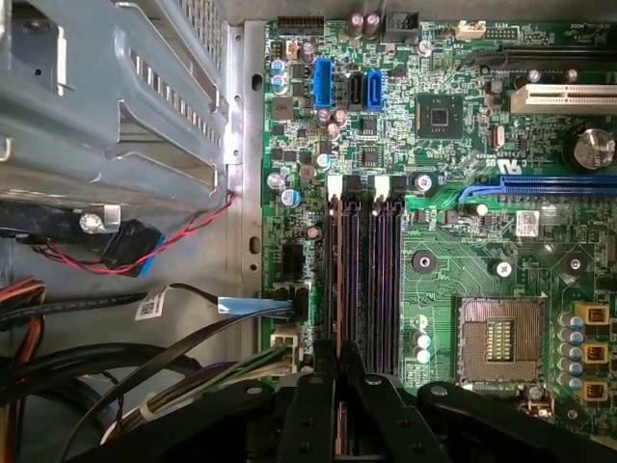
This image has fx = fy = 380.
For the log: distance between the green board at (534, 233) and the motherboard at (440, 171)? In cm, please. It's about 5.7 cm.
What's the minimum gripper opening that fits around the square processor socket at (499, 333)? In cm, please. Best guess: 4.2 cm.
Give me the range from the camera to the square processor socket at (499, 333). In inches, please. 7.4 in, roughly.
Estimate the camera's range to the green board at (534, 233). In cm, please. Around 18.8 cm.
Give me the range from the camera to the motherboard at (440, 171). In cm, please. Maybe 18.8 cm.
